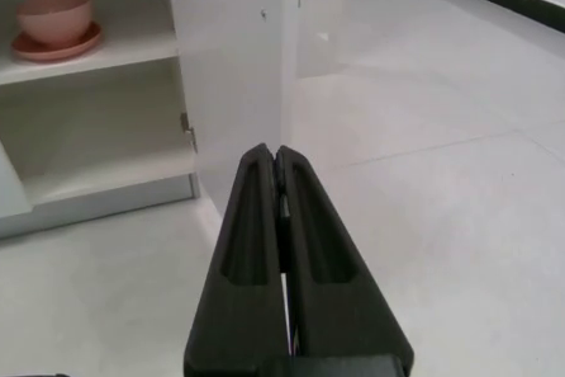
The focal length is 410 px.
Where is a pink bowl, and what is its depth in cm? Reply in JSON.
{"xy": [53, 17], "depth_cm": 70.7}
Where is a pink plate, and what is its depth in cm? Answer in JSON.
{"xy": [34, 51], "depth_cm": 73.2}
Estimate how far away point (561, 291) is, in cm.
79.4
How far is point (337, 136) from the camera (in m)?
1.154
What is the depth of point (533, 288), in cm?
80.1
